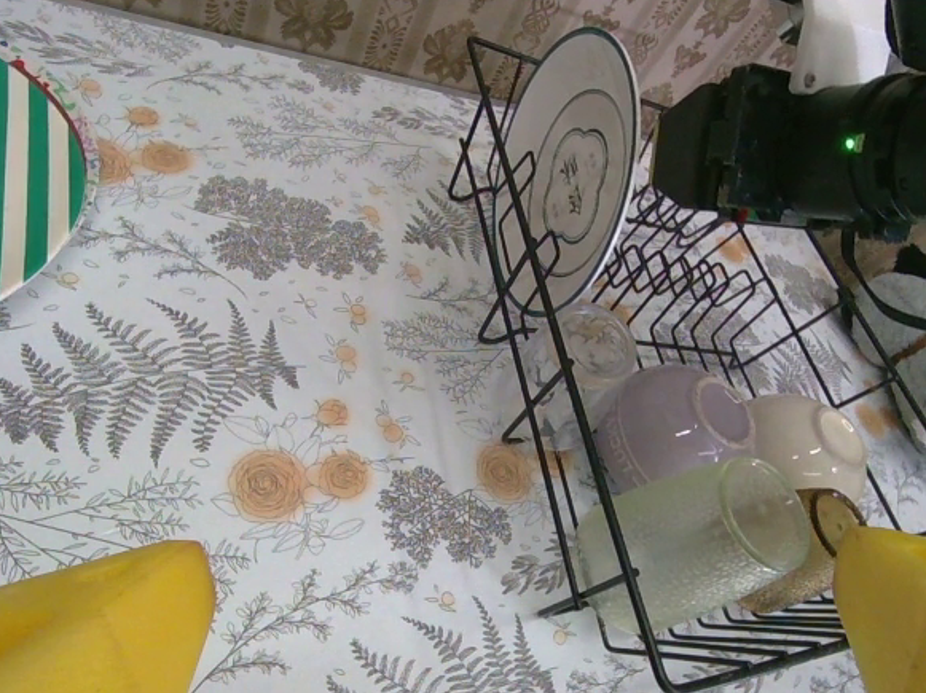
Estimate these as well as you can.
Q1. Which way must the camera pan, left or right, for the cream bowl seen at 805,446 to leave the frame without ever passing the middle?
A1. Left.

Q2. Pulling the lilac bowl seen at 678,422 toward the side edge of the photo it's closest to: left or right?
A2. Right.

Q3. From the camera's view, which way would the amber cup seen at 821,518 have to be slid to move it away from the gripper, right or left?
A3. Right.

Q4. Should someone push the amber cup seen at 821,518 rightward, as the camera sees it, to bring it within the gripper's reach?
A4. No.

